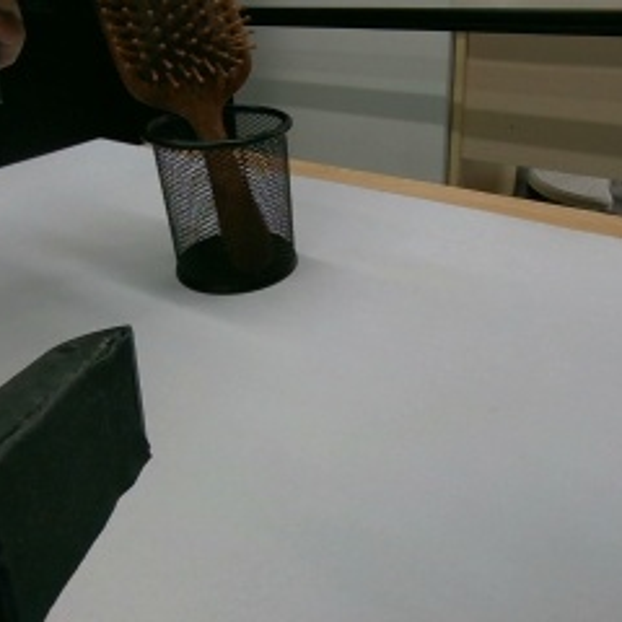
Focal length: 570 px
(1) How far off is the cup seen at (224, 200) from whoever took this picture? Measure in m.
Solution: 0.328
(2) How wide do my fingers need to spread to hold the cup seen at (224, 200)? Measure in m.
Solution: 0.074
